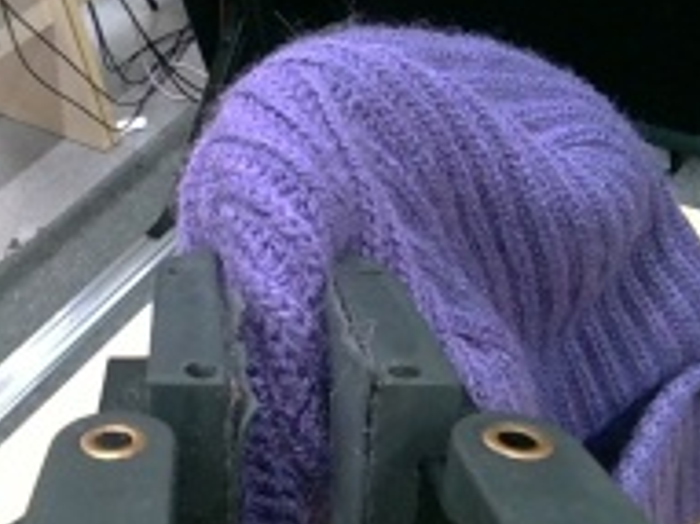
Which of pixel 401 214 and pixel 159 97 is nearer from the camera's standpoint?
pixel 401 214

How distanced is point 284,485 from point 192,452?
0.019m

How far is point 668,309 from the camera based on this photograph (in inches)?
8.04

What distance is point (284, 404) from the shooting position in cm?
9.5

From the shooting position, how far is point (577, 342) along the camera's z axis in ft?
0.617

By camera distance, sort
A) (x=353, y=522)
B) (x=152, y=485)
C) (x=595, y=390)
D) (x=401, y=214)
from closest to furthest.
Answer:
(x=152, y=485), (x=353, y=522), (x=401, y=214), (x=595, y=390)

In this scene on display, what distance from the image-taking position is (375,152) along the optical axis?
0.132m

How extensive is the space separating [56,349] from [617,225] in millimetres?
1224

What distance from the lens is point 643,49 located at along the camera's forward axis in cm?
133.5

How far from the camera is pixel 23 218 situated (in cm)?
149.9

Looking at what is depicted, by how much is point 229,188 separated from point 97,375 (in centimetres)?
40.1

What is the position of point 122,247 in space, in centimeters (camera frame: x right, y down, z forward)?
(-42.3, -2.7, 143.1)

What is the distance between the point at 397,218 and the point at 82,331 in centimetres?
124.7

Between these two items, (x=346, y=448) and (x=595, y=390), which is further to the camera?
(x=595, y=390)

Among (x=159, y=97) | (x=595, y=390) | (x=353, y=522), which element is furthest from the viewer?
(x=159, y=97)

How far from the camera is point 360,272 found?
0.105m

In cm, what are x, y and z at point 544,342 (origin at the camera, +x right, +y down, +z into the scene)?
(3.9, 1.7, 17.8)

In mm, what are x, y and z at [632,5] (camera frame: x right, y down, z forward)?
(408, -383, 1297)

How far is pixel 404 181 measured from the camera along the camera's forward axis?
13.4 centimetres

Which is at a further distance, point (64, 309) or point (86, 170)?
point (86, 170)

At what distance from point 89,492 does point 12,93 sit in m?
1.832

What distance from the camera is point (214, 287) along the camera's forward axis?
96 millimetres

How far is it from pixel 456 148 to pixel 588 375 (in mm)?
75
